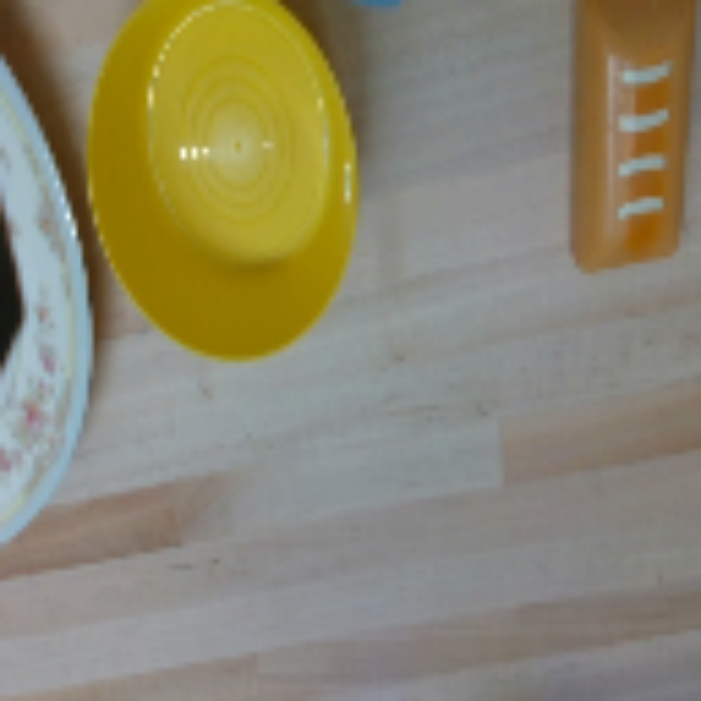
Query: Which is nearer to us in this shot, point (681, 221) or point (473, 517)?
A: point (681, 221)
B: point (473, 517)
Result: A
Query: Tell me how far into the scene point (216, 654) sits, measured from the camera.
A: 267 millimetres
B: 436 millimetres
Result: B
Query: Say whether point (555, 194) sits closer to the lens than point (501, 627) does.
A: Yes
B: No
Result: A
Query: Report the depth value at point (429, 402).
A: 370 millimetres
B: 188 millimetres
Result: A
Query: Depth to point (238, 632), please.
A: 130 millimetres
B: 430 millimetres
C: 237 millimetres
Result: B
